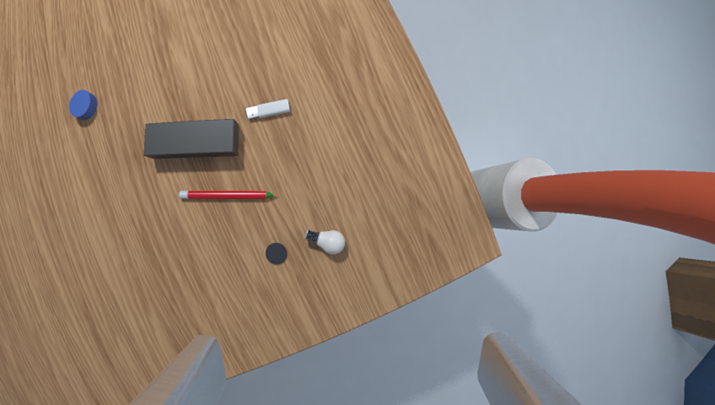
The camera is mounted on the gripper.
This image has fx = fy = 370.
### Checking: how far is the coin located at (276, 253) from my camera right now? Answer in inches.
I'd estimate 15.2 inches.

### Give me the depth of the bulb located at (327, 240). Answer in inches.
14.7 inches or so.

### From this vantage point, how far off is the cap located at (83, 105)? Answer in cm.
I'd estimate 34.5 centimetres.

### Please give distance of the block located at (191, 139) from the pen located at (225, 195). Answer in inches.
Close to 2.7 inches.

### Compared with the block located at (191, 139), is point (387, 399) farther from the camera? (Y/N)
Y

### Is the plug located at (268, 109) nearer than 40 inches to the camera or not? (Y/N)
Y

